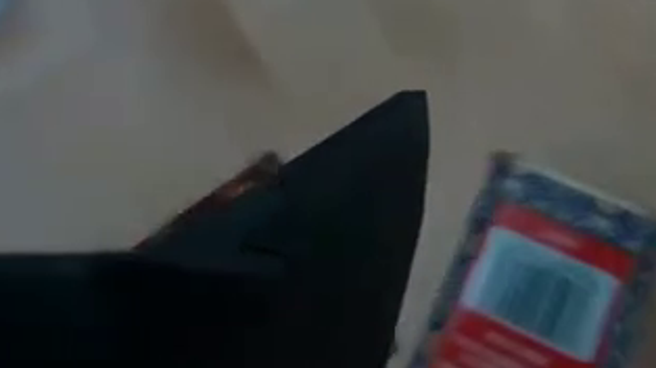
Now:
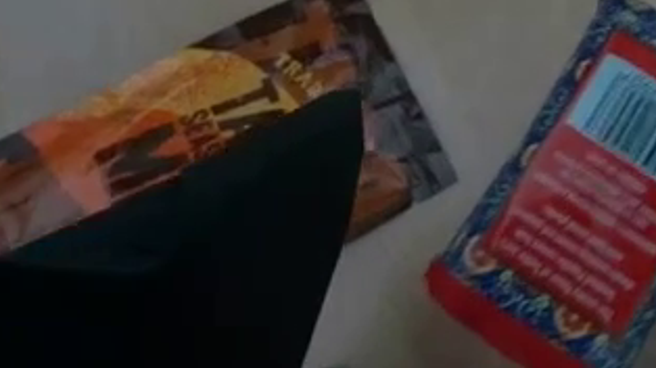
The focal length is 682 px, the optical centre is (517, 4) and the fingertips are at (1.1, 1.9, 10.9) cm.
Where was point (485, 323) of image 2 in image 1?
out of view
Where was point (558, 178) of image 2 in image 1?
[462, 365]
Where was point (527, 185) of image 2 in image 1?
out of view
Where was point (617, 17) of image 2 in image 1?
[501, 186]
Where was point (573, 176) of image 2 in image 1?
[476, 360]
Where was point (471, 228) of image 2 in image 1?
out of view
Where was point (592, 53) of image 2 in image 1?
[482, 225]
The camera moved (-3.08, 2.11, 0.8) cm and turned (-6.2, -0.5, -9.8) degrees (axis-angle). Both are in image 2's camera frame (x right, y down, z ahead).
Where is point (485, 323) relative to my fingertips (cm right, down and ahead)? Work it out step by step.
In image 1: out of view, so can't triangulate
Estimated depth ≈ 13.6 cm
Right of the camera = (x - centre x) · depth / focal length = (485 - 517) · 13.6 / 682 = -0.6 cm
Down from the camera = (y - centre y) · depth / focal length = (323 - 4) · 13.6 / 682 = 6.4 cm
From the fingertips = (right, down, depth) - fingertips = (-0.6, 6.4, 13.6) - (1.1, 1.9, 10.9) = (-1.7, 4.5, 2.7) cm
Between the fingers? no
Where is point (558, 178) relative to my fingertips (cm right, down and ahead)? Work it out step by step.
In image 1: (462, 365)
Lens distortion: small
Corrected for the turn = (462, 365) rotated by (6.2, 0.5, 9.8) degrees = (419, 262)
Shift in x = 419 - 558 = -139 px
Pixels from centre = 419 - 517 = -98 px
Depth = (focal length · move right - pixels from centre · move ahead) / shift = (682 · (-3.08) - (-98) · 0.8) / (-139) = (-2100.56 - (-78.4)) / (-139) = -2022.16 / (-139) = 14.5 cm
Right of the camera = (x - centre x) · depth / focal length = (558 - 517) · 14.5 / 682 = 0.9 cm
Down from the camera = (y - centre y) · depth / focal length = (178 - 4) · 14.5 / 682 = 3.7 cm
From the fingertips = (right, down, depth) - fingertips = (0.9, 3.7, 14.5) - (1.1, 1.9, 10.9) = (-0.2, 1.8, 3.6) cm
Between the fingers? no
